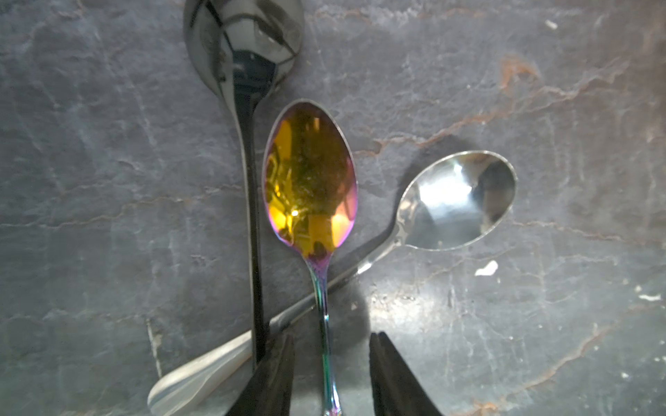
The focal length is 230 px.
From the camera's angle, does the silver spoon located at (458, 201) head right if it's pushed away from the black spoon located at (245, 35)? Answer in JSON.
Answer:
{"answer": "yes"}
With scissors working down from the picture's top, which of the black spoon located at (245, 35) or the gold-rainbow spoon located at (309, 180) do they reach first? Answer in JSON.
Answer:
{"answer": "the black spoon"}
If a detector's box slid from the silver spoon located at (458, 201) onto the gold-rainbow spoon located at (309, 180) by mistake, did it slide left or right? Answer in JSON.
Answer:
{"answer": "left"}
